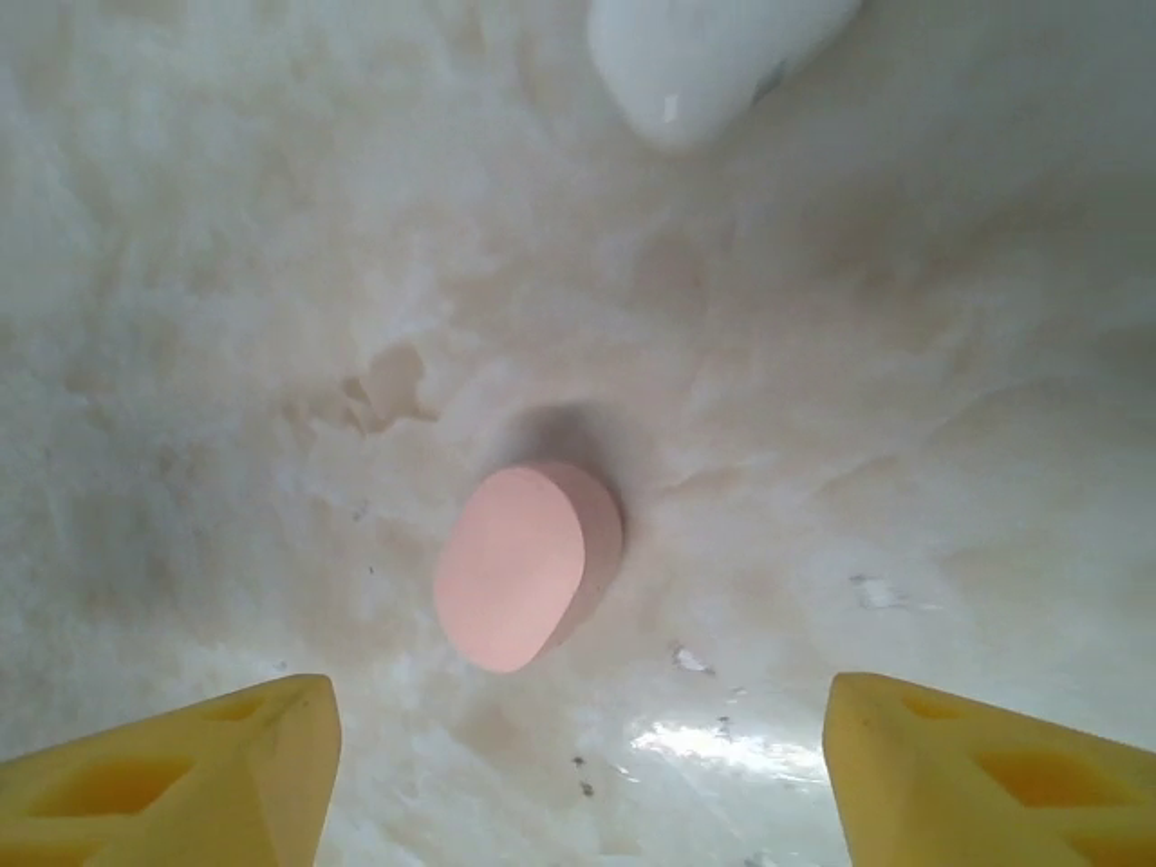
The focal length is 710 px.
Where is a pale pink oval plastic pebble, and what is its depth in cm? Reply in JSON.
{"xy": [530, 566], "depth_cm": 17.8}
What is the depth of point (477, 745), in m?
0.227
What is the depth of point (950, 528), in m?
0.148
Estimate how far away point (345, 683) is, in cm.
26.0
